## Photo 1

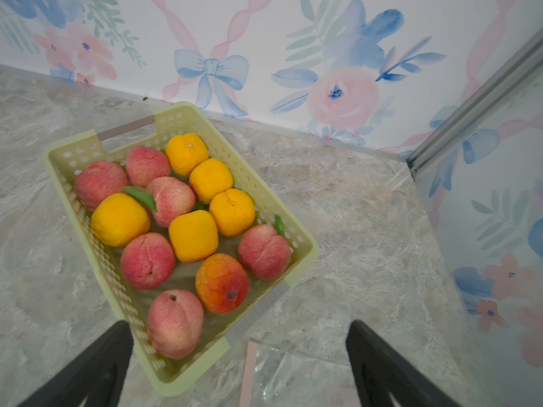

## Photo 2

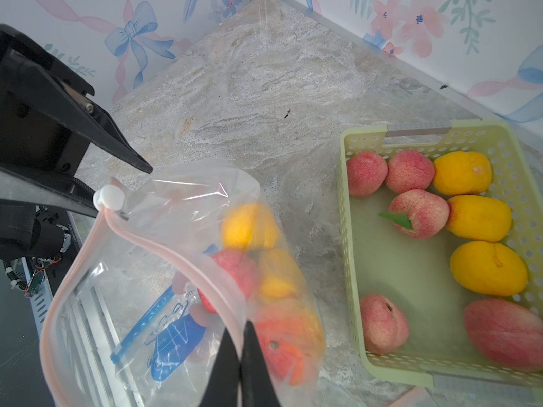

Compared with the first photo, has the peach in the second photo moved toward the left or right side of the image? Right.
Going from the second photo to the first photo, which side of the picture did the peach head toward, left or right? Left.
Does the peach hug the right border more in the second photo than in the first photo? Yes.
